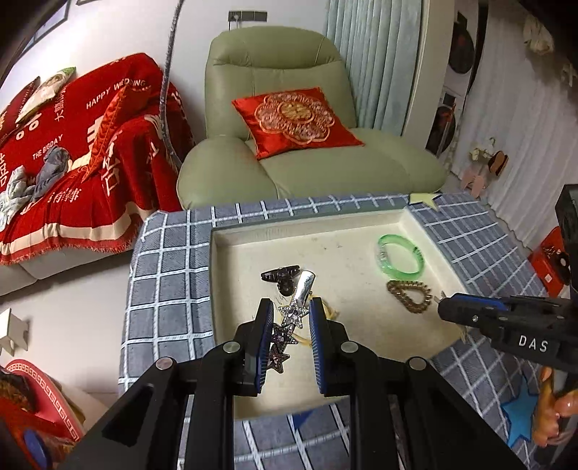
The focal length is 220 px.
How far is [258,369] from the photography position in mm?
67

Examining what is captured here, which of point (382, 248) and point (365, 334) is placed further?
point (382, 248)

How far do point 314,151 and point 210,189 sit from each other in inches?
15.49

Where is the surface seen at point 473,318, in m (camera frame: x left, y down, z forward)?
(-0.130, 0.051, 0.113)

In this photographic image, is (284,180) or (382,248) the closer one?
(382,248)

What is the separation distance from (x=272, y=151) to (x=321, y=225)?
0.505 metres

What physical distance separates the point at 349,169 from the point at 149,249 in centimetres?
58.3

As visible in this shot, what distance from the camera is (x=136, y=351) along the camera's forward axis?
16.8cm

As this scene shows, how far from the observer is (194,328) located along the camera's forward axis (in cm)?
20.2

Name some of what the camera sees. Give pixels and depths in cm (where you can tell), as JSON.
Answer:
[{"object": "red-covered sofa", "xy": [75, 164]}, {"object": "cream tray", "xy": [231, 231], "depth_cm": 26.5}, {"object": "star-studded rhinestone hair clip", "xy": [293, 312], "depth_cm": 12.7}, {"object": "green armchair", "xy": [307, 170], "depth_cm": 62.3}]

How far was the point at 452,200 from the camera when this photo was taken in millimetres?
418

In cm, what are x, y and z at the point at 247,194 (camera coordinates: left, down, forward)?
(10.2, -12.3, 50.2)

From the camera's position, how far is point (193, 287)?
0.770ft

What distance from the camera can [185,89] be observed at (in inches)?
39.50

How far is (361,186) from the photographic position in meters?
0.608

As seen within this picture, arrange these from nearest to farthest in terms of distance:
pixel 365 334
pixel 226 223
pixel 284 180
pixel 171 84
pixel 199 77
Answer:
1. pixel 365 334
2. pixel 226 223
3. pixel 284 180
4. pixel 171 84
5. pixel 199 77

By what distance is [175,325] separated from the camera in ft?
0.651

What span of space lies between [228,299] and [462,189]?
2376 mm
